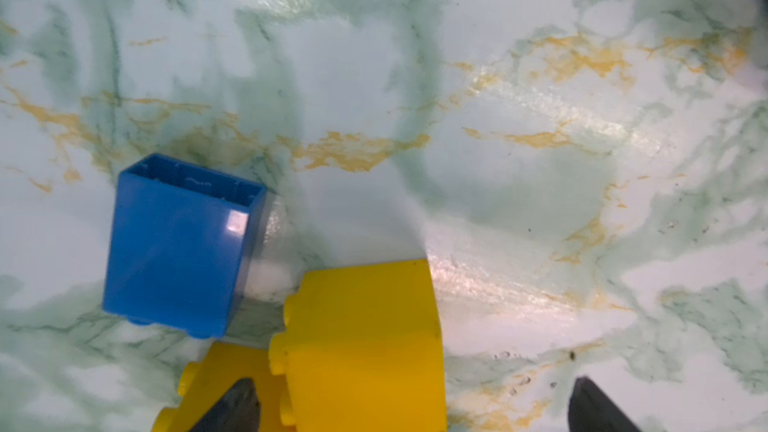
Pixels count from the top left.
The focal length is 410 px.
Q: Reading this image like a line of English text, which would you reach first, the blue lego at (183,245) or the yellow lego at (362,352)?
A: The blue lego
Q: Sweeping across the picture rightward, which of the yellow lego at (362,352) or the blue lego at (183,245) gets touched first?
A: The blue lego
